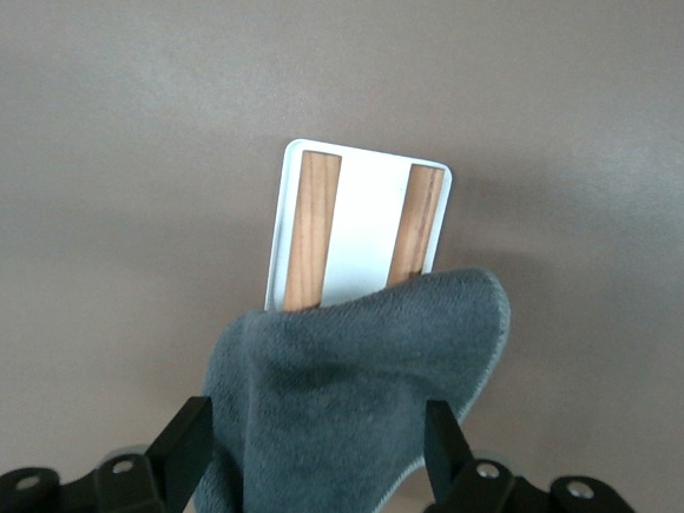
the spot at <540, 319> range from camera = 31.4 centimetres
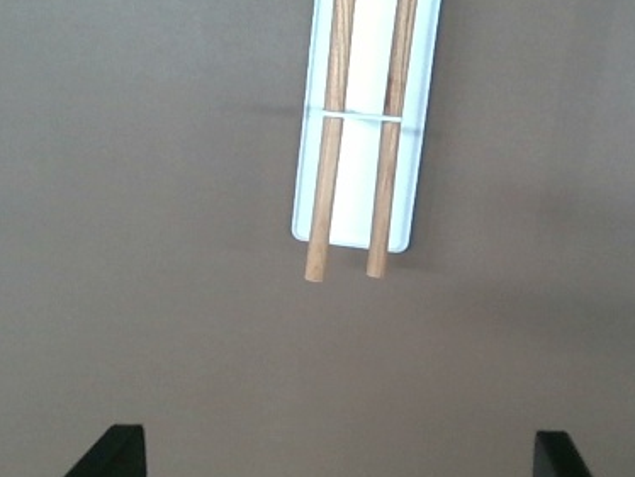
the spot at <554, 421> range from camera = 61.2 centimetres
